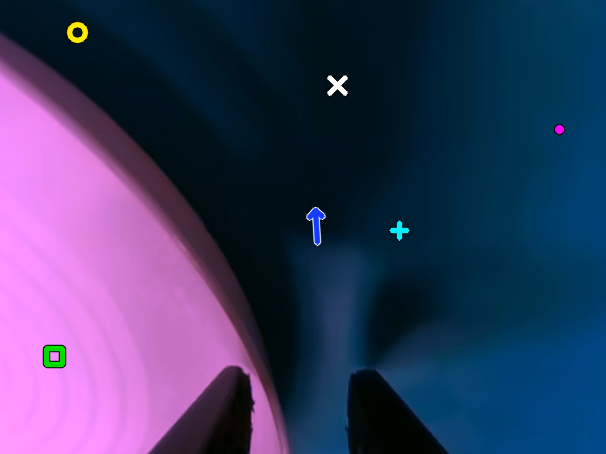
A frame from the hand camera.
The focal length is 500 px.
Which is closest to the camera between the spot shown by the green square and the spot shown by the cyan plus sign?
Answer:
The spot shown by the cyan plus sign.
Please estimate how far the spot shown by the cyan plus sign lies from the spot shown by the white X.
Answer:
~0.028 m.
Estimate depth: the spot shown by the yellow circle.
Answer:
~0.079 m.
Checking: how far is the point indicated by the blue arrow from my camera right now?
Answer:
~0.090 m.
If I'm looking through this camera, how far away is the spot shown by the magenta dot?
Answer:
~0.078 m.
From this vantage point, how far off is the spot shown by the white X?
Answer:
~0.079 m.
